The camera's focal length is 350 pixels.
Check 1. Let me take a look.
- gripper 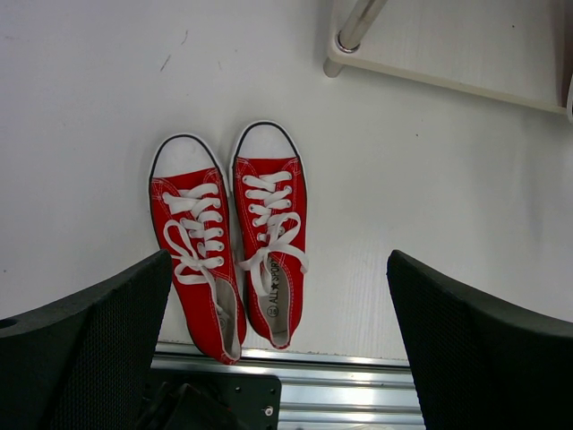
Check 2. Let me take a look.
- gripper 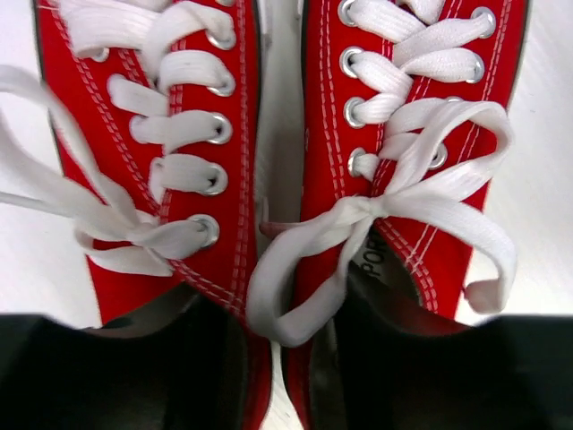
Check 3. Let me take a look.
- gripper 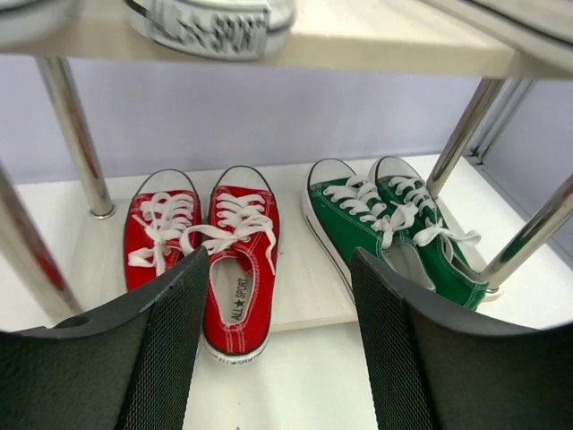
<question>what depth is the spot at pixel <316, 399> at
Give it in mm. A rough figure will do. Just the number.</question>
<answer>373</answer>
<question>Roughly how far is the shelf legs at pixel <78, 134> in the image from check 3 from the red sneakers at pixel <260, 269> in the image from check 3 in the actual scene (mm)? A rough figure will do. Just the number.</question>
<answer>231</answer>
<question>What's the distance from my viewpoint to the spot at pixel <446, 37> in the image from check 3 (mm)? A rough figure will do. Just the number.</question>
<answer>180</answer>
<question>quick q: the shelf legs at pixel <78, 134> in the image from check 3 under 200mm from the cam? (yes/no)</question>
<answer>no</answer>
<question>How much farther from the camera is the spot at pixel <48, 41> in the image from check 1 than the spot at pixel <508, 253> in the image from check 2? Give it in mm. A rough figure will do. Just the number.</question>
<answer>298</answer>
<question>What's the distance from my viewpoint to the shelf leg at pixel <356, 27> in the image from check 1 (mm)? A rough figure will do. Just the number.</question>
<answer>356</answer>
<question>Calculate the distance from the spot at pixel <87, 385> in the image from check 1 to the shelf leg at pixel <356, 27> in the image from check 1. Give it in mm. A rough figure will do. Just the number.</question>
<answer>378</answer>
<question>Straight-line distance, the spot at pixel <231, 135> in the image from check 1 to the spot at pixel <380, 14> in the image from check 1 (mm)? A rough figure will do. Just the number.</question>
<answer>224</answer>
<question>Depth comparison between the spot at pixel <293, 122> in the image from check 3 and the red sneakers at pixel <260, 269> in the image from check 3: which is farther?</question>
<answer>spot at pixel <293, 122> in the image from check 3</answer>
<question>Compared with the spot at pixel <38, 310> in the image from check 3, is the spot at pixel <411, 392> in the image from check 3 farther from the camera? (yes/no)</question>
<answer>no</answer>
